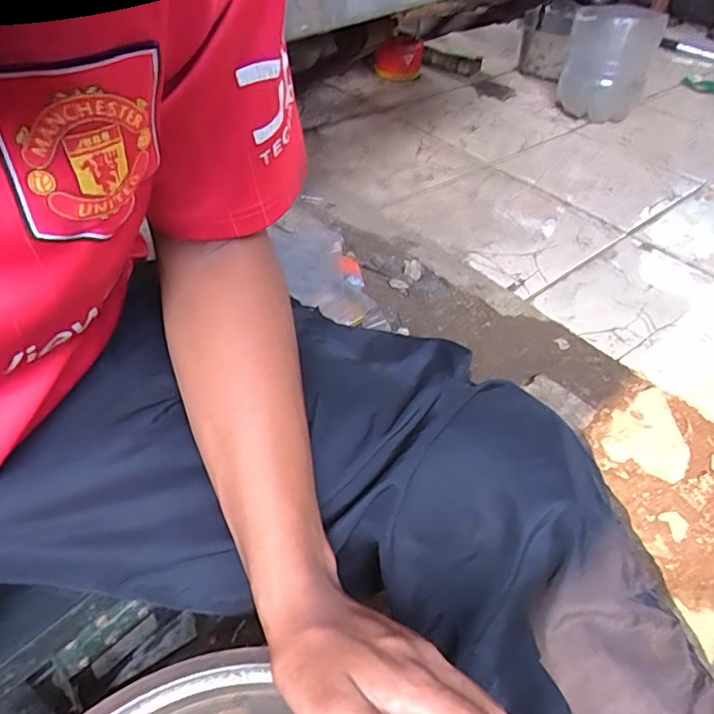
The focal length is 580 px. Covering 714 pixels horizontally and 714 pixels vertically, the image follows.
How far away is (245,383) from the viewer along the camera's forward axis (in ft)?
1.191

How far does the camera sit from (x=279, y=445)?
1.177 ft

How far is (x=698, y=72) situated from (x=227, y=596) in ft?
6.550

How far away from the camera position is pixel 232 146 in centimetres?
30.5

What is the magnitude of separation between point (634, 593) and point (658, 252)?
0.900m

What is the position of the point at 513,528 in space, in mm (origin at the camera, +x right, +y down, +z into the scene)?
(116, 127, 426)

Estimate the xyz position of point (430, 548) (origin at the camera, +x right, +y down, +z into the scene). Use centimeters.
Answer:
(5.6, 14.6, 43.9)

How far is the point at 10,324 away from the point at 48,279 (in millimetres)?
26

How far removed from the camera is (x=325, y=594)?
33.9 cm

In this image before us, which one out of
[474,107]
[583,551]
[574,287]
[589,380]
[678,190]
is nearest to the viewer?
[583,551]

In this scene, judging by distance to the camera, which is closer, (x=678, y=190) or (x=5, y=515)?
(x=5, y=515)

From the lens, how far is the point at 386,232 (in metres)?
1.191

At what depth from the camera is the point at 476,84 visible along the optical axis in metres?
1.731

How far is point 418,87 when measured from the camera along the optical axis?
1718mm

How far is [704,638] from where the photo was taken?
63.5 cm

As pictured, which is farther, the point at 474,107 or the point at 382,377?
the point at 474,107

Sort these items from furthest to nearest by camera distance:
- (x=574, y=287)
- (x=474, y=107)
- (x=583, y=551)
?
1. (x=474, y=107)
2. (x=574, y=287)
3. (x=583, y=551)

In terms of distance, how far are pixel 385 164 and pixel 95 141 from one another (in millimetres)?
1249

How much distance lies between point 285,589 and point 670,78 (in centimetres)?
174.9

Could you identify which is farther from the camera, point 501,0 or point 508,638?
point 501,0

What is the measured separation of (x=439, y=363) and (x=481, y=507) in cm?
11.2

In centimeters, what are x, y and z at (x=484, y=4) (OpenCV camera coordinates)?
(30.1, -83.0, 136.2)

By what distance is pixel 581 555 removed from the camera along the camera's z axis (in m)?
0.417
